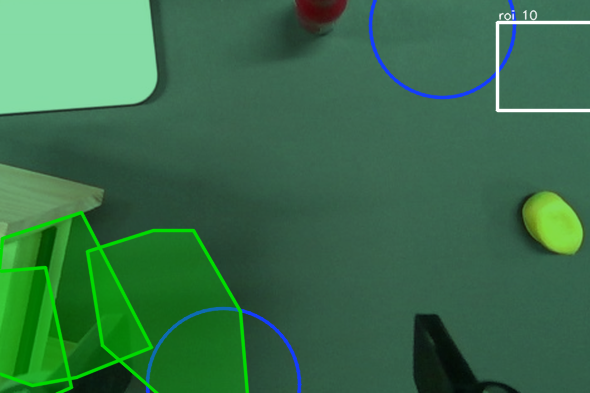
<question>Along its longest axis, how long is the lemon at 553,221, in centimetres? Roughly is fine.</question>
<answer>The true length of the lemon at 553,221, not its pixel size, is 9 centimeters.</answer>
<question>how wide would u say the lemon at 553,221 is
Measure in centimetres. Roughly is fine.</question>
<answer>The lemon at 553,221 is approximately 6 centimeters in width.</answer>
